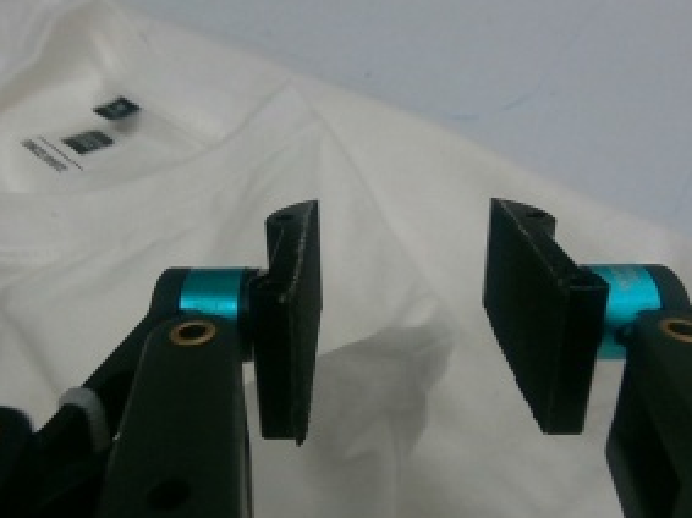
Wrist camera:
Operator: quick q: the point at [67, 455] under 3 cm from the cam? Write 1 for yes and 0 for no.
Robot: 0
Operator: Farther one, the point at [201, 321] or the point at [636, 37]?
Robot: point at [636, 37]
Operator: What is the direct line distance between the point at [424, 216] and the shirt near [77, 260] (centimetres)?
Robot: 12.4
